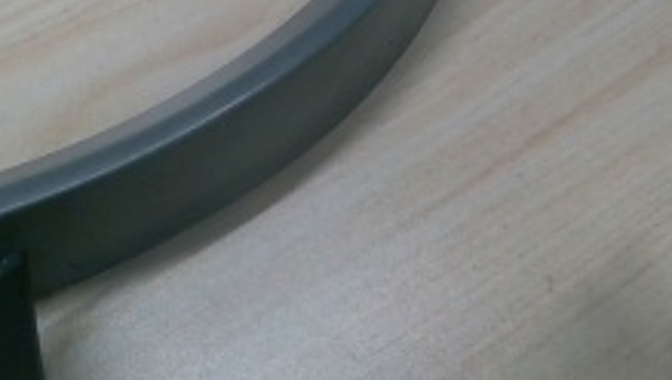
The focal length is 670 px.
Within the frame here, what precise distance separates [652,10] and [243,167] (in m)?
0.090

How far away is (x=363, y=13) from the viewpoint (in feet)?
0.317

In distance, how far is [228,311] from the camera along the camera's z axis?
0.102 metres

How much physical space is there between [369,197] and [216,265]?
2.8cm

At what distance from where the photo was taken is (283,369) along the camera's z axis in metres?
0.098

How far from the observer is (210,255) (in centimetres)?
10.7

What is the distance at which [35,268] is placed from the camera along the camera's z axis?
9.5 centimetres

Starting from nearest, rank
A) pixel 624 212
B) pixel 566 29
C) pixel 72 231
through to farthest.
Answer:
pixel 72 231
pixel 624 212
pixel 566 29

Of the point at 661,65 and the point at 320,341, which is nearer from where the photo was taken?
the point at 320,341

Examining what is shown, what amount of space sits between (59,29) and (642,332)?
11.7 centimetres

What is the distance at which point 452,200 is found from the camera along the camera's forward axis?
114 millimetres

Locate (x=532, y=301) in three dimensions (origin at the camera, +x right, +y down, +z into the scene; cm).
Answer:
(3.1, 1.8, 10.6)

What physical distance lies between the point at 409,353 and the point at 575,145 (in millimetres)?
50

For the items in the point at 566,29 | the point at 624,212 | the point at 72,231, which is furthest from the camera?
the point at 566,29

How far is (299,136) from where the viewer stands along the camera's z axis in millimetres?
112

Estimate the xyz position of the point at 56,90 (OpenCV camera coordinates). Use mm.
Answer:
(-52, -18, 121)

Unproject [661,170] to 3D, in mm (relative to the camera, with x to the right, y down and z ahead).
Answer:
(56, -3, 120)

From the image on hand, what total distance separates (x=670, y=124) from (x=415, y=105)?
46 millimetres

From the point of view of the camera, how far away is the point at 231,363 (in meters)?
0.098

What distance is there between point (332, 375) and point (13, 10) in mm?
95

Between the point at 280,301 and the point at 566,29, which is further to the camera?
the point at 566,29

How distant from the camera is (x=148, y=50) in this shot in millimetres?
127

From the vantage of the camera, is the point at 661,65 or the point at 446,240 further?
the point at 661,65
